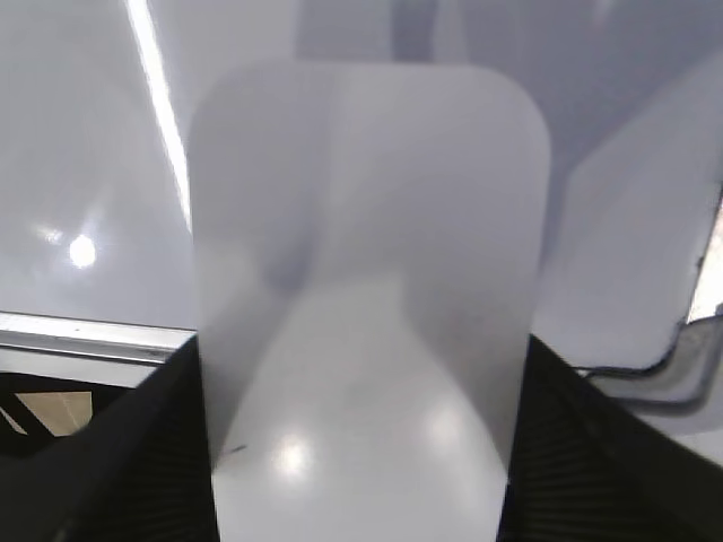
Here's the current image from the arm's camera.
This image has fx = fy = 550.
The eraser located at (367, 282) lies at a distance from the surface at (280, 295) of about 0.015 meters.
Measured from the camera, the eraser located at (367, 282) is 0.095 meters away.
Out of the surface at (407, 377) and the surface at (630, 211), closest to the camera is the surface at (407, 377).
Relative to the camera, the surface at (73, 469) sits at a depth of 0.071 meters.
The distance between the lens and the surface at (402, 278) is 0.095 meters.
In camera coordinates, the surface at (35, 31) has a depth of 0.164 meters.
